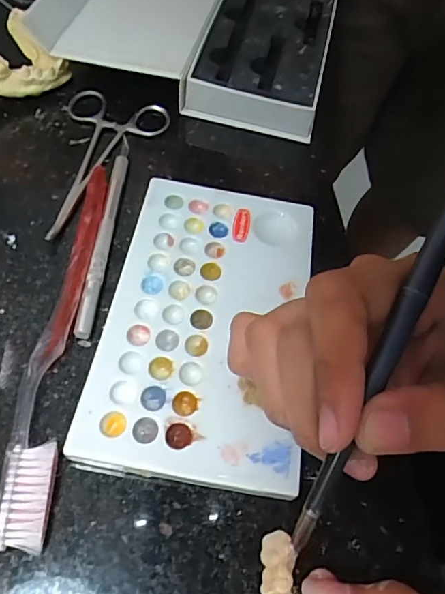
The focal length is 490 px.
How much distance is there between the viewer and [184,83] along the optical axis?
0.300 meters

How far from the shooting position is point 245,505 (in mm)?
200

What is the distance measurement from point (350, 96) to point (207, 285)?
39.4cm

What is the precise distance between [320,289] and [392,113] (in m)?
0.514

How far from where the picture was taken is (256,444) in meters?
0.202

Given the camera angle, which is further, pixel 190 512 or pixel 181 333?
pixel 181 333

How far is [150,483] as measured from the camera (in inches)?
7.90

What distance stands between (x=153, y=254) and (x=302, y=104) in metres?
0.140

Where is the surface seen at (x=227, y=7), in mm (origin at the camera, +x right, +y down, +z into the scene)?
(4, -216, 354)

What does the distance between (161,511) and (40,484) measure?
0.047m

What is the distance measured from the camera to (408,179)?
671mm

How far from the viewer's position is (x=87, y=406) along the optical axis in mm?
204

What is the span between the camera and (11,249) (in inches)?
9.95

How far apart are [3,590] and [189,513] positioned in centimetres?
7.0

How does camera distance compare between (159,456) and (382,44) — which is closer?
(159,456)

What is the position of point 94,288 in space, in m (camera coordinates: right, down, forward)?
(-0.062, -0.005, 0.238)

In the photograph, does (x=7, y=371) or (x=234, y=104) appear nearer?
(x=7, y=371)

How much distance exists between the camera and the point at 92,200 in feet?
0.856

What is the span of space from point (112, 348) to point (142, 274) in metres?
0.040

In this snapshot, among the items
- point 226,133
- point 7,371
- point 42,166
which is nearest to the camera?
point 7,371

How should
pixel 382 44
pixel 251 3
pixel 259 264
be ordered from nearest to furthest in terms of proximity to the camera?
pixel 259 264 → pixel 251 3 → pixel 382 44

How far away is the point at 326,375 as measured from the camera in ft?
0.455

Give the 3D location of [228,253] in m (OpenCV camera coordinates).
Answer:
(0.003, -0.023, 0.251)
